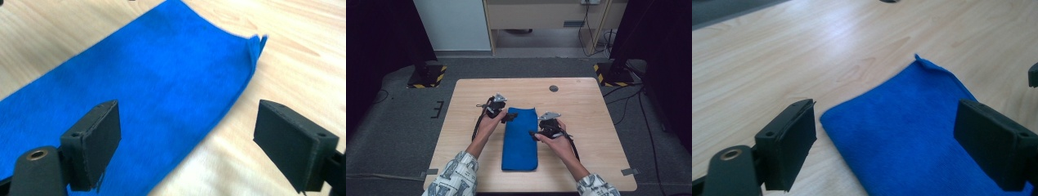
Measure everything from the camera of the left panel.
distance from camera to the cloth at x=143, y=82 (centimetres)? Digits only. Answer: 17.3
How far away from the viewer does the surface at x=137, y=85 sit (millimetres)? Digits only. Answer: 170
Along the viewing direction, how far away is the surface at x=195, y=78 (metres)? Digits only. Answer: 0.174
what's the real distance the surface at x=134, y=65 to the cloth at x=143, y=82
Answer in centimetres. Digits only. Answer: 2.3
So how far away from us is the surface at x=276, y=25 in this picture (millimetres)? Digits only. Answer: 215
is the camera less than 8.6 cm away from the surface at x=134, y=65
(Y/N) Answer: N
